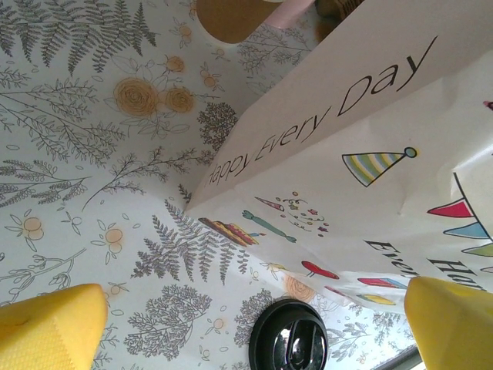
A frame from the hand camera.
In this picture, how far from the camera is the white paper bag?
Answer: The distance from the camera to the white paper bag is 11.3 cm.
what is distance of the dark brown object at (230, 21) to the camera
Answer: In camera coordinates, the dark brown object at (230, 21) has a depth of 29.7 cm.
